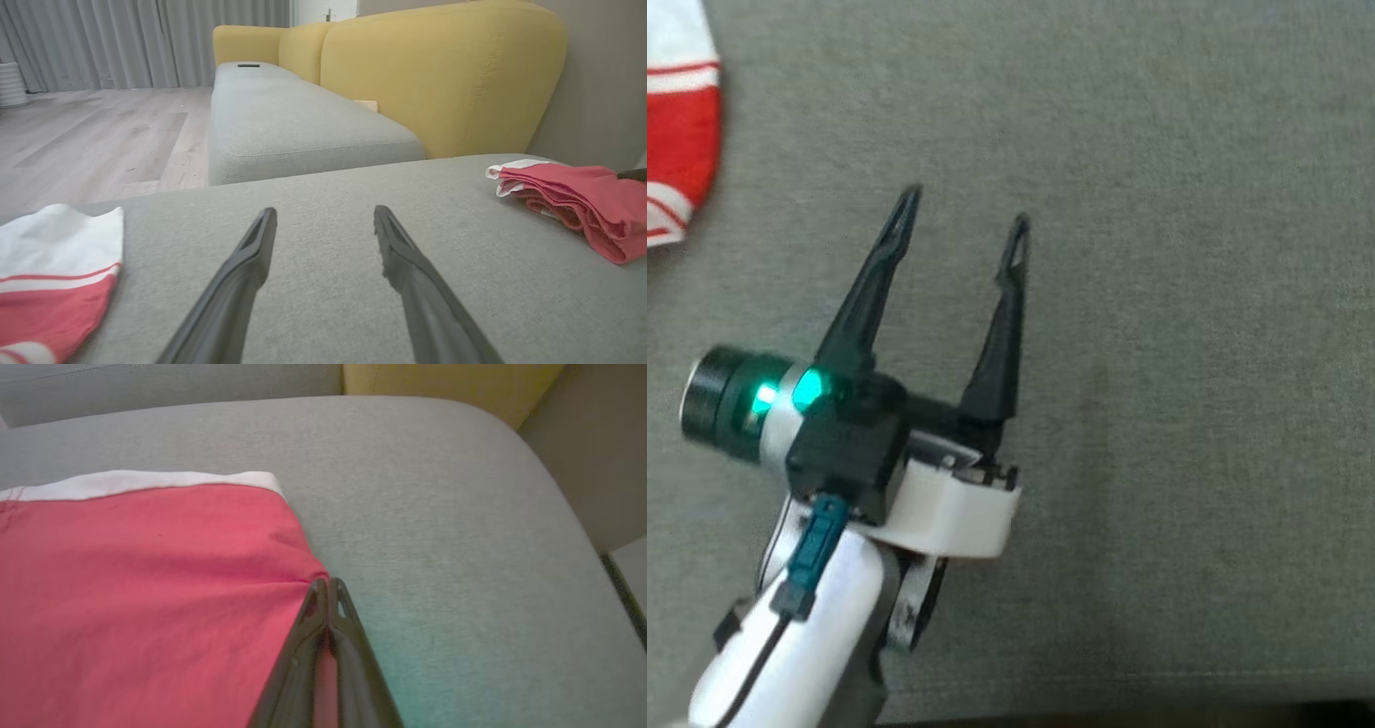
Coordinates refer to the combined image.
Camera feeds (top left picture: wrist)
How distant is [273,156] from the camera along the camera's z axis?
21.18 inches

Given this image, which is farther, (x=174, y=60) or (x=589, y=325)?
(x=174, y=60)

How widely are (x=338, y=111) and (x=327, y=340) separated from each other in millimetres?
701

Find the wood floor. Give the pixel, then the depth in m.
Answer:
[91, 131], 1.579 m

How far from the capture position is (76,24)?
2538mm

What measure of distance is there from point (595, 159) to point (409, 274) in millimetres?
883

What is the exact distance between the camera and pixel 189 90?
118.67 inches

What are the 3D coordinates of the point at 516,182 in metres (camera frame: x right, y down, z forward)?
(0.227, -0.013, 0.284)

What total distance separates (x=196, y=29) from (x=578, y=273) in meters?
3.875

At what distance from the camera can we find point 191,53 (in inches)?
120.25

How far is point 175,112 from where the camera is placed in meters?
2.080

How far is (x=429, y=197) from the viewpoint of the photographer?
30.5 centimetres

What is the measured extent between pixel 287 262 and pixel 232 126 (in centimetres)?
53.0

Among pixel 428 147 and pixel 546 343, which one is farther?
pixel 428 147

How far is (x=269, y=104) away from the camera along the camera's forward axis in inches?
30.70

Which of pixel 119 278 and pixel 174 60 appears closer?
pixel 119 278

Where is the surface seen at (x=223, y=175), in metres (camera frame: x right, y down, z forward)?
(-0.214, -0.038, 0.531)

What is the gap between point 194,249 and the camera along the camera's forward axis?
0.214 metres
